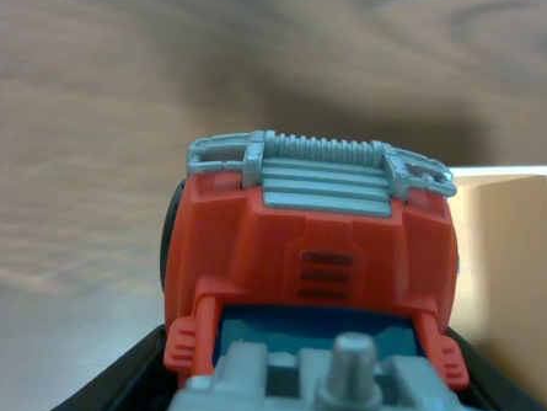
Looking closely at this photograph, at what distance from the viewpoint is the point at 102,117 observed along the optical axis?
29.8 cm

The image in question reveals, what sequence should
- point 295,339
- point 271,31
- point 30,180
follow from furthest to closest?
point 271,31 → point 30,180 → point 295,339

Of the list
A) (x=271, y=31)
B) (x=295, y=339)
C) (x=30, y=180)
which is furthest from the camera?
(x=271, y=31)

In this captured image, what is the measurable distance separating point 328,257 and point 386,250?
0.011 m

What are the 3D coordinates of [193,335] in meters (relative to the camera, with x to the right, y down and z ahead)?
(-0.015, 0.024, 0.076)

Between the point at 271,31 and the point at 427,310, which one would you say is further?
the point at 271,31

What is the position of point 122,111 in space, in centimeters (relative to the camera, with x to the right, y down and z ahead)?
(-11.1, -6.9, 30.0)

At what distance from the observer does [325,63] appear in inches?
13.10

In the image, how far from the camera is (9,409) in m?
0.272

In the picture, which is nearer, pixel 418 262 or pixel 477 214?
pixel 418 262

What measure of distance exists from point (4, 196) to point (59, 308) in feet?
0.280

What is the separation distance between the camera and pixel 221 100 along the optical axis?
315 mm

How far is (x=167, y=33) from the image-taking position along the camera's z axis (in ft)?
1.020

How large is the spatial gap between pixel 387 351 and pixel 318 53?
302 millimetres

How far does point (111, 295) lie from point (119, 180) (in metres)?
0.083

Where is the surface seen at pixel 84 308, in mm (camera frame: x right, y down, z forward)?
(-131, 72, 285)

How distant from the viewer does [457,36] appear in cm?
35.9

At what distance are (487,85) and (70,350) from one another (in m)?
0.408

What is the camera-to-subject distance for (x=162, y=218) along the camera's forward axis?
0.300m

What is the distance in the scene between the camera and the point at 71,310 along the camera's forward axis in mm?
283

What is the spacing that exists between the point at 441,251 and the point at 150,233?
0.252 metres

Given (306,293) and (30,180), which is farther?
(30,180)

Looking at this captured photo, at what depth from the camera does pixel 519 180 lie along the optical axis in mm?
280
